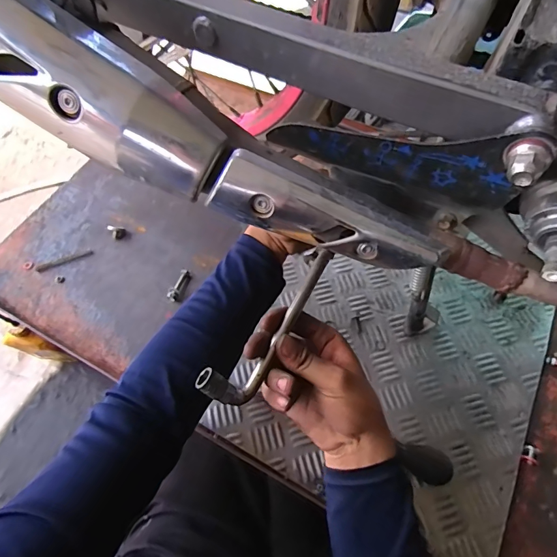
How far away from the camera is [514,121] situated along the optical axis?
0.815 ft

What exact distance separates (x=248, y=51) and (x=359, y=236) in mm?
166

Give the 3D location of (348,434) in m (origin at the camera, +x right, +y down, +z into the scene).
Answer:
(0.056, 0.125, 0.313)

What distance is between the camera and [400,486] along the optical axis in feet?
1.051

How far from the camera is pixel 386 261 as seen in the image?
30.2cm

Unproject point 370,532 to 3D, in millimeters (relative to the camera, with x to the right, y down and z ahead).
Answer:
(74, 205, 315)

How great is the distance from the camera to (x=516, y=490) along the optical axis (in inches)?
17.29

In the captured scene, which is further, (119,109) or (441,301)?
(441,301)

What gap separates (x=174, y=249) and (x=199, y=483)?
34.7 centimetres

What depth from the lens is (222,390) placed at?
284 millimetres

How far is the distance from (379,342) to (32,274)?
20.49 inches

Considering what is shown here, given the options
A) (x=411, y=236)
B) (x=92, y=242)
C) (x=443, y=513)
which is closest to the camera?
(x=411, y=236)

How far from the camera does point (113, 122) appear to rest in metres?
0.266

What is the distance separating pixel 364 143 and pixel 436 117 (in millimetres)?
54

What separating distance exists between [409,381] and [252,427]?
0.681 ft

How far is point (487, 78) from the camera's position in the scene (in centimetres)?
25.3

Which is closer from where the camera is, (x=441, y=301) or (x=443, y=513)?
(x=443, y=513)

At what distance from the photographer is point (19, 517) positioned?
0.863ft

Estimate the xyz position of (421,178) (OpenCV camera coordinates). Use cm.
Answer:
(11.1, -7.8, 30.5)

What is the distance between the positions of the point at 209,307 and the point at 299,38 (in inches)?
10.09

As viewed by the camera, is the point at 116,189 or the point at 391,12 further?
the point at 116,189

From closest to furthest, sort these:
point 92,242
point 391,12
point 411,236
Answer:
point 411,236 → point 391,12 → point 92,242

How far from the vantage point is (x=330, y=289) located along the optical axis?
1.864 feet
